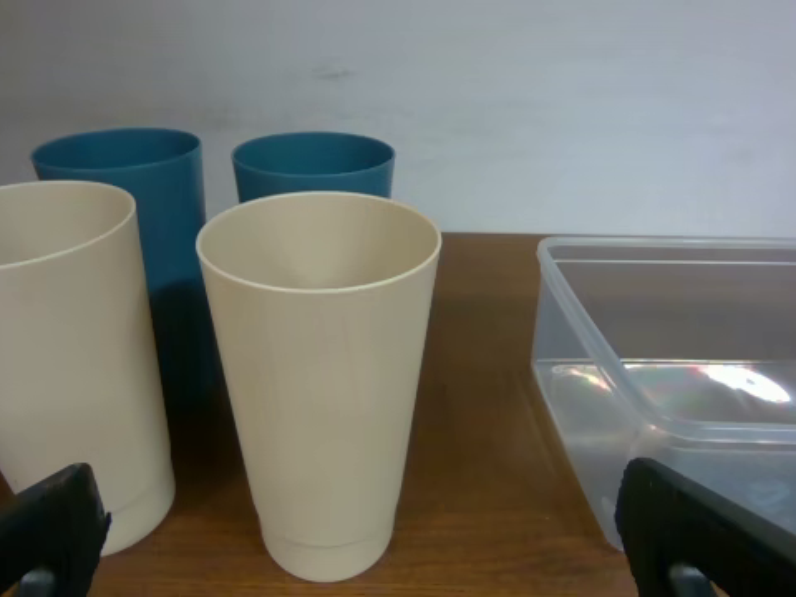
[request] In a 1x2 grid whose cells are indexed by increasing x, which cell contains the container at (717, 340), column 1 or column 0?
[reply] column 1
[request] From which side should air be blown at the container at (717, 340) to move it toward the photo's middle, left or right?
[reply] right
